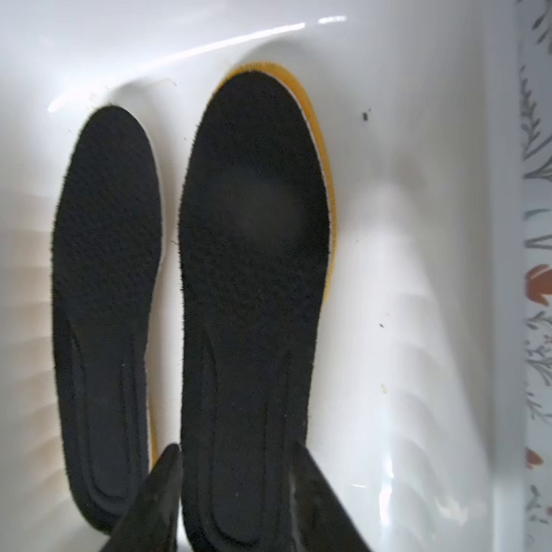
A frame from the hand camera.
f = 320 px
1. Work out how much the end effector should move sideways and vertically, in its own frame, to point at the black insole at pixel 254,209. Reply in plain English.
To center the black insole at pixel 254,209 on the tool axis, the gripper moves 0.2 inches right and 2.0 inches up.
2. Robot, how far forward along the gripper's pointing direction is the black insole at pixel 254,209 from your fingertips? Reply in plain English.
The along-axis distance from the fingertips to the black insole at pixel 254,209 works out to 3.2 inches.
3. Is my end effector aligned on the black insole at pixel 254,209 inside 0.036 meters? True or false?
False
